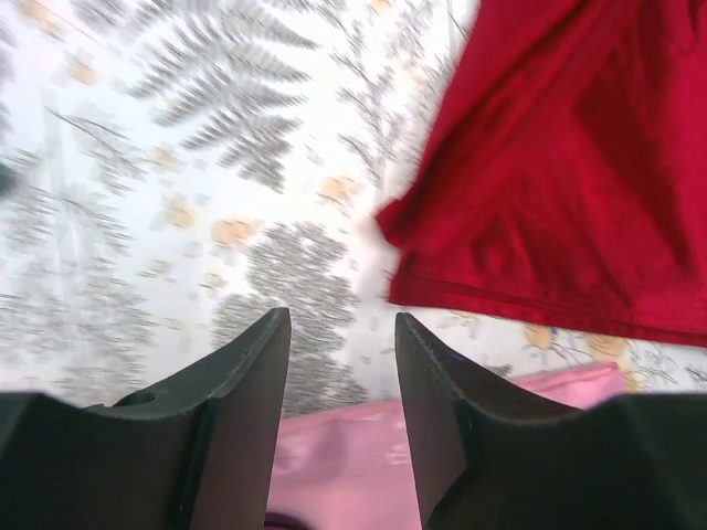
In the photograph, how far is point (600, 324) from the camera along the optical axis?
0.779 feet

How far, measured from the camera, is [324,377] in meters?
0.224

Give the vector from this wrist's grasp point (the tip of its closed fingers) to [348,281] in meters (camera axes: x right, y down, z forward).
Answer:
(0.003, -0.012, 0.077)

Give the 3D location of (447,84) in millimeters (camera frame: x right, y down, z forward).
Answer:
(56, -101, 235)

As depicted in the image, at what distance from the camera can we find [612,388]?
0.220 metres

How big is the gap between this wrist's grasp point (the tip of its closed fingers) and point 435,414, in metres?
0.069

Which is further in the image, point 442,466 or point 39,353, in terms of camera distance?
point 39,353

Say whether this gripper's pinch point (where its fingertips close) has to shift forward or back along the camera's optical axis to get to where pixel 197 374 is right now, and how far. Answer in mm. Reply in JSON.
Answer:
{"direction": "back", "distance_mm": 62}

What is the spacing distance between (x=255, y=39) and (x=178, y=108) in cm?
5.5

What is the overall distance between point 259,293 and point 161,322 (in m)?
0.050

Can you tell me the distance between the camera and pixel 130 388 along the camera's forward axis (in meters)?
0.214

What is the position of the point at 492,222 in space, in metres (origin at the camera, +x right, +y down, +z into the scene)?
(0.079, -0.025, 0.233)

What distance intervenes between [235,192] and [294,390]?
0.347 feet

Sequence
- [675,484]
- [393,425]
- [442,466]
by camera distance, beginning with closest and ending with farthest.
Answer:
[675,484] < [442,466] < [393,425]

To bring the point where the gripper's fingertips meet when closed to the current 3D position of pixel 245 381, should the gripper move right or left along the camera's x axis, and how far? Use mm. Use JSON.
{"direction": "left", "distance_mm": 19}

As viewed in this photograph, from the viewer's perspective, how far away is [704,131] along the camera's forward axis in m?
0.237

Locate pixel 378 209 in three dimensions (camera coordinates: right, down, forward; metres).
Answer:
(0.018, -0.032, 0.229)

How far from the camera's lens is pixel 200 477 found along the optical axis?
0.061m

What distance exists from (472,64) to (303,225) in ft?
0.412

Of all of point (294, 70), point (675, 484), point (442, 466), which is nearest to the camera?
point (675, 484)

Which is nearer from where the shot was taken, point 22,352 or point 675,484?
point 675,484

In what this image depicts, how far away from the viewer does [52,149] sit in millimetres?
215

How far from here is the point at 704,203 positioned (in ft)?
0.766

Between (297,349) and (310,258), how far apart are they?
0.154 feet

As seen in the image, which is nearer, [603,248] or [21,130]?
[21,130]

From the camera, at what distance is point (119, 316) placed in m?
0.215

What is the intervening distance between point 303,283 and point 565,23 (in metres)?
0.201
